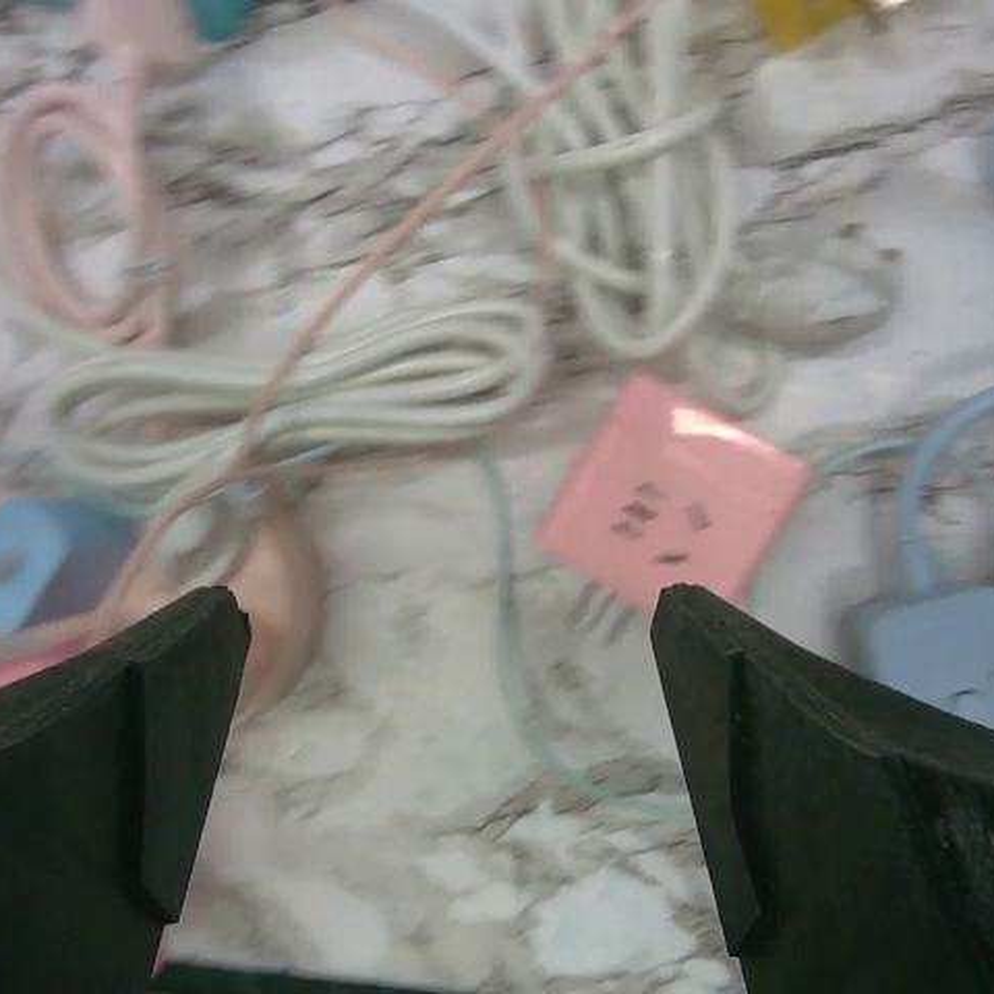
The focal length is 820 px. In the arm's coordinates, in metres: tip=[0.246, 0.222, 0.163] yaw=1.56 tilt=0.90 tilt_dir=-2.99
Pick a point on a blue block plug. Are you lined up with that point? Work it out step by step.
Blue block plug: pixel (50, 549)
Where the gripper would land, going straight down: (546, 562)
Error right in the image ≈ -0.146 m
Error up in the image ≈ 0.007 m
Image right, in the arm's axes = (cos(yaw), sin(yaw)) = (cos(1.56), sin(1.56)) = (0.011, 1.000)
Image up, in the arm's axes = (-sin(yaw), cos(yaw)) = (-1.000, 0.011)
Move = error right × image right + error up × image up = -0.146 × (0.011, 1.000) + 0.007 × (-1.000, 0.011) = (-0.009, -0.146) m
Target = tip + move = (0.246, 0.222) + (-0.009, -0.146) = (0.237, 0.076) m
Length of the move = √((-0.009)² + (-0.146)²) = 0.146 m
Lined up (within 0.02 m)? 0.146 ≥ 0.02, so no
